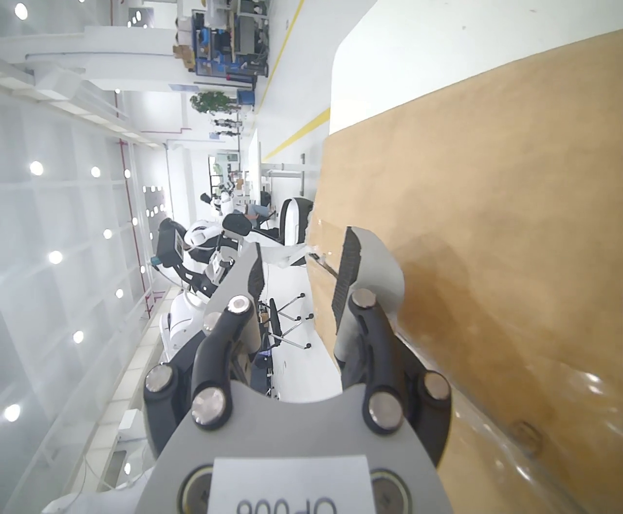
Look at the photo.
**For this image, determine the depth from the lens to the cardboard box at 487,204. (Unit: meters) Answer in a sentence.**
The cardboard box at 487,204 is at a depth of 0.081 m.

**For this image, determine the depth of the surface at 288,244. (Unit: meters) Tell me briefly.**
The surface at 288,244 is at a depth of 2.314 m.

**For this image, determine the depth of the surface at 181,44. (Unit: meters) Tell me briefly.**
The surface at 181,44 is at a depth of 4.123 m.

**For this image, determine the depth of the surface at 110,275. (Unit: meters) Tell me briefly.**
The surface at 110,275 is at a depth of 5.565 m.

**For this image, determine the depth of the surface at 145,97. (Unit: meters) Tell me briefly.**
The surface at 145,97 is at a depth of 5.804 m.

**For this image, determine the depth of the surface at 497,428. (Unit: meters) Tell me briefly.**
The surface at 497,428 is at a depth of 0.078 m.

